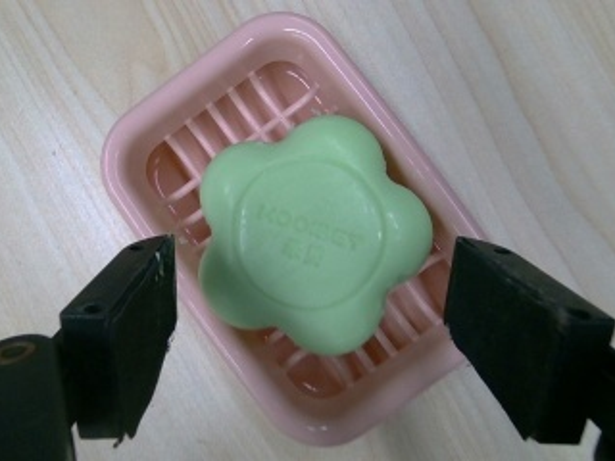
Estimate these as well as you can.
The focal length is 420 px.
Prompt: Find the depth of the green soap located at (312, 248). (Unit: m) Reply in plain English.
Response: Approximately 0.105 m.

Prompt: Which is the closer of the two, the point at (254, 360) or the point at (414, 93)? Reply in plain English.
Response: Should be the point at (254, 360).

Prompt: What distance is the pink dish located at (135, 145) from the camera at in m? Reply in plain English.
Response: The camera is 0.127 m from the pink dish located at (135, 145).

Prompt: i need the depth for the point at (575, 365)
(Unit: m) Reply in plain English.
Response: It's 0.072 m away.

